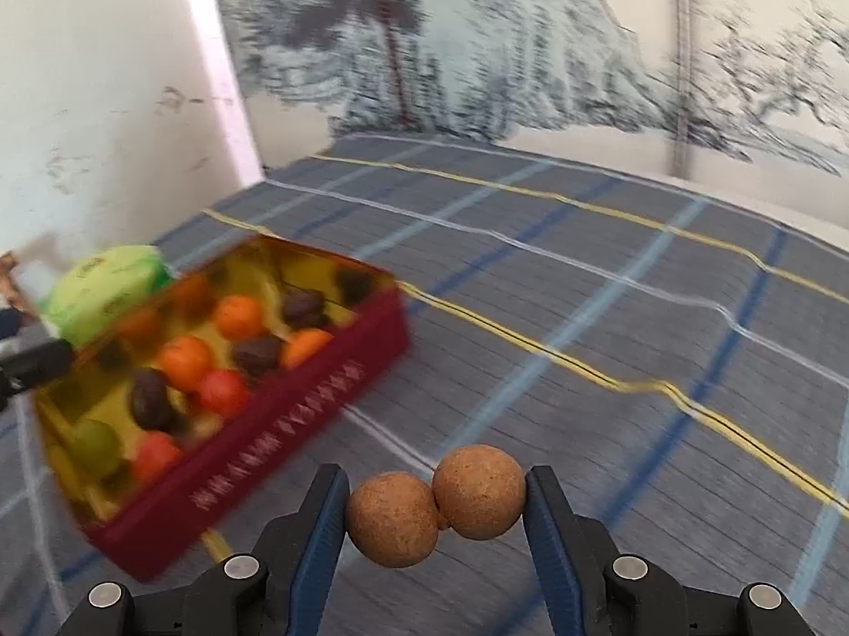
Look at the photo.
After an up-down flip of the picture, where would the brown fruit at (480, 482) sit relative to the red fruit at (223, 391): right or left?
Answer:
Right
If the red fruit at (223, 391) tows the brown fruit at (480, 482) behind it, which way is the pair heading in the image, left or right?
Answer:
Left
